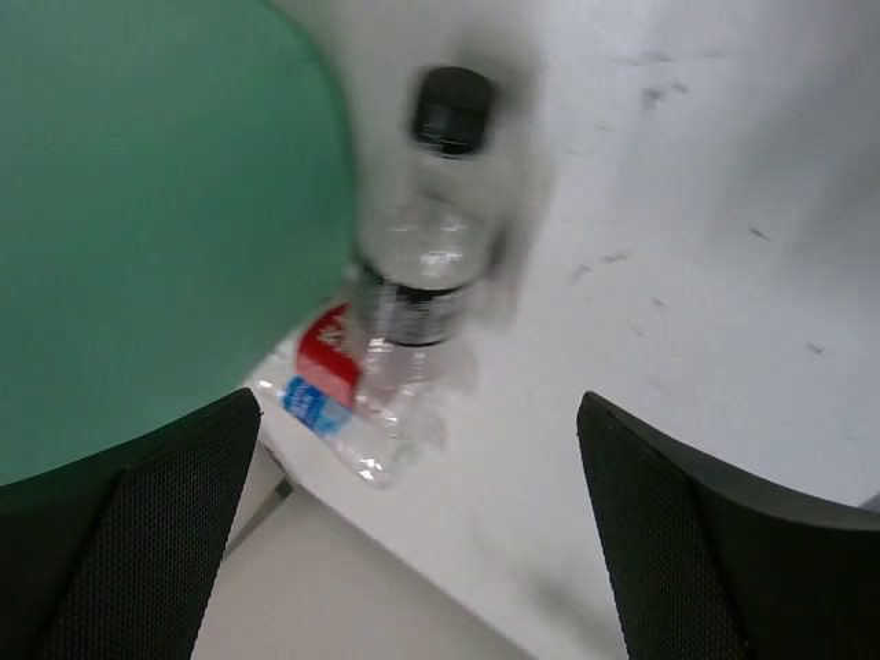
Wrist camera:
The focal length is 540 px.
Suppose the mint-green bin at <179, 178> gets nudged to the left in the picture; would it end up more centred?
no
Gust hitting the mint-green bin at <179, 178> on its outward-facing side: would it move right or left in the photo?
right
